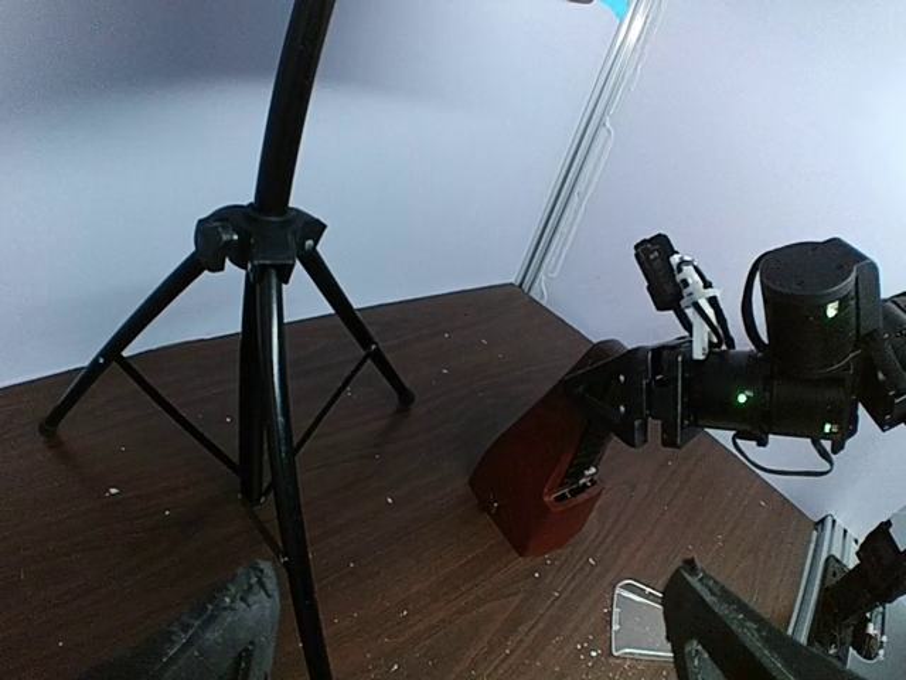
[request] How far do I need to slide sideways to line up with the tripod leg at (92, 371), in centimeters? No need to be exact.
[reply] I'd say 28 cm left.
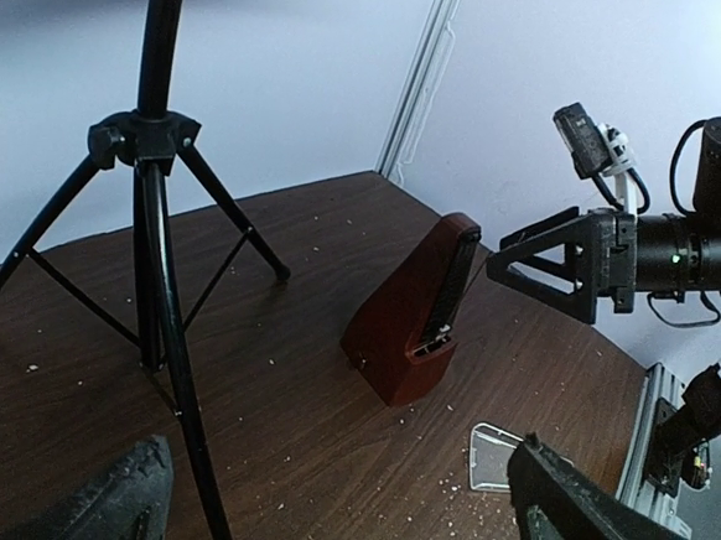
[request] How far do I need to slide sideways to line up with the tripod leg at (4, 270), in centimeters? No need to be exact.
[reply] I'd say 29 cm left.
